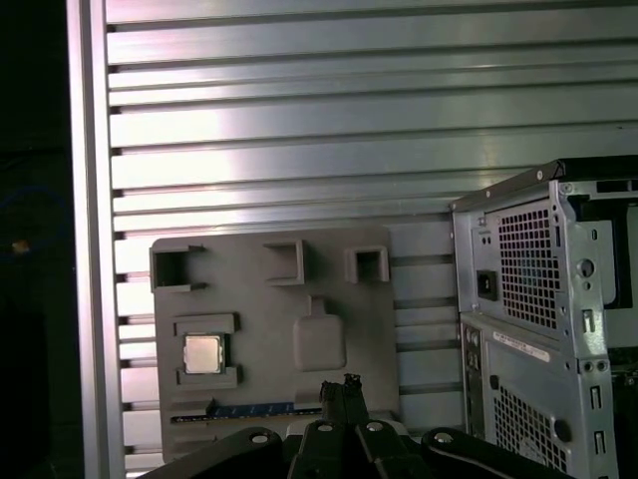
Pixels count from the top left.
Operator: How far is the point at column 45, row 92 from me, looking through this camera?
a) 29.4 in
b) 48.2 in
c) 129.5 in
d) 79.0 in
Robot: b)
Operator: Q: distance between the point at column 312, row 67 and the point at column 372, row 274?
a) 3.9 in
b) 8.1 in
c) 35.5 in
d) 16.9 in
Robot: b)
Operator: How far from the point at column 45, row 92 is the point at column 590, row 402?
a) 181.2 in
b) 60.5 in
c) 104.7 in
d) 313.6 in
Robot: b)
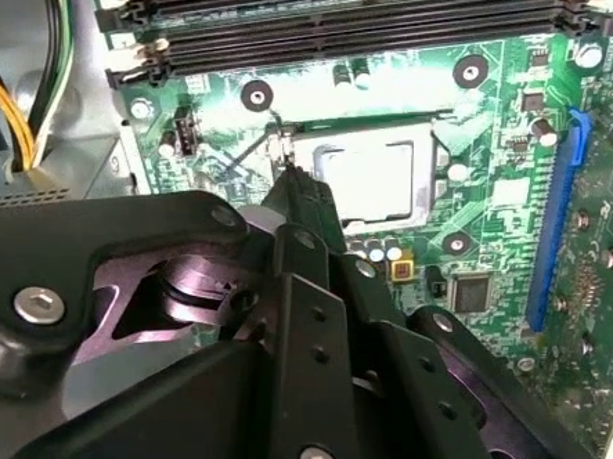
Operator: How far is the point at column 534, row 141 from me, looking through this camera?
a) 26.9 in
b) 8.4 in
c) 15.0 in
Robot: b)
Operator: Q: distance between the point at column 473, row 4 and the point at column 587, row 271?
a) 2.8 in
b) 4.0 in
Robot: b)
Operator: How far from the point at column 483, row 125 is the point at column 534, row 141?
a) 0.8 in
b) 0.4 in
Robot: a)
